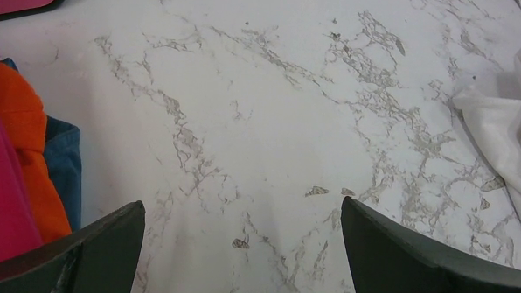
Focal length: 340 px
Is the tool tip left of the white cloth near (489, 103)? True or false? True
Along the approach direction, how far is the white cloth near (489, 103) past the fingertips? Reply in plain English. In the pointing direction, the distance still to close between the jaws and the white cloth near (489, 103) is 3.9 in.
